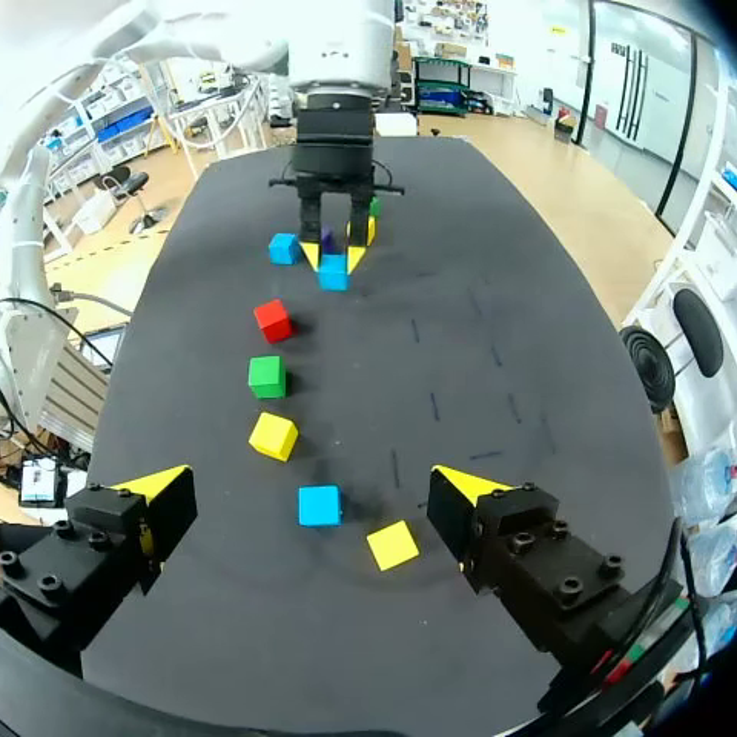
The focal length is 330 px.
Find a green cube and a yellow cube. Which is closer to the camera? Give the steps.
Green cube: pixel (267, 369), depth ~ 30.3 cm
Yellow cube: pixel (274, 436), depth ~ 26.5 cm
Comparison: 26.5 < 30.3
Closer to the camera: yellow cube
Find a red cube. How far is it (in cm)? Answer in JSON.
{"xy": [271, 315], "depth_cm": 34.0}
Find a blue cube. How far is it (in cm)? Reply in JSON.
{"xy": [318, 499], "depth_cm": 23.2}
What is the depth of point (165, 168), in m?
2.736
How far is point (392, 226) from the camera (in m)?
0.450
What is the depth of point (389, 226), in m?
0.451
